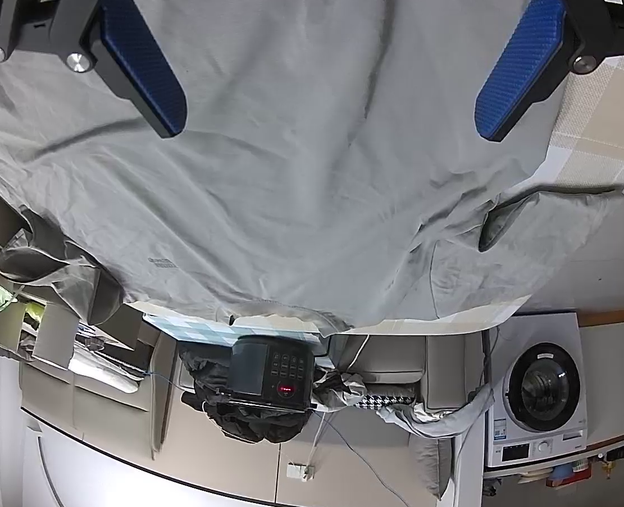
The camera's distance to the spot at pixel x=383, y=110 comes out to 21 cm.
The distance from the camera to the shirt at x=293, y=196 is 30 cm.
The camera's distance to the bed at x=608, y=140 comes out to 19 cm.
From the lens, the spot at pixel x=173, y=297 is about 59 cm away.
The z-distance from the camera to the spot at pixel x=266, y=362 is 122 cm.
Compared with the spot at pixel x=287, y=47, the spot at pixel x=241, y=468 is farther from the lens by 197 cm.
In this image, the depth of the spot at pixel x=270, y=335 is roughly 126 cm.
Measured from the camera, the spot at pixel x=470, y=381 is 189 cm away.
